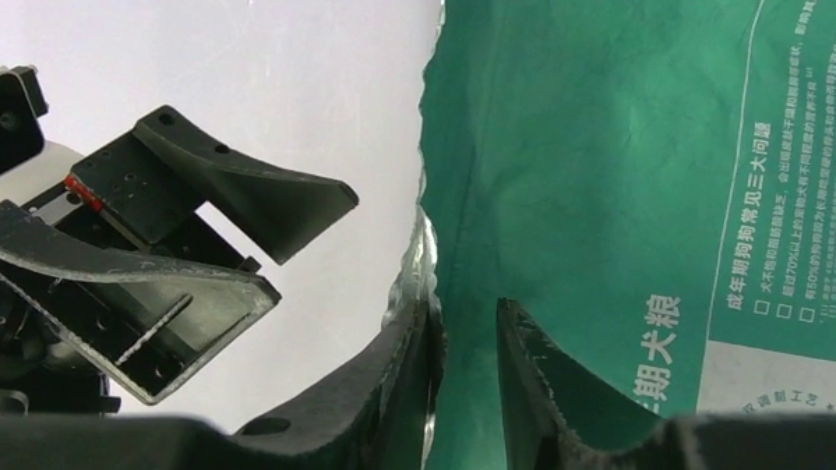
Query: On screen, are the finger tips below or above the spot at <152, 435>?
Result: above
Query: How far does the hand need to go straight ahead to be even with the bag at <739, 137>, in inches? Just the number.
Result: 0.7
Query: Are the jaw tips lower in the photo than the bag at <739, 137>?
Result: yes
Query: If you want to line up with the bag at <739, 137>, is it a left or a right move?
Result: right
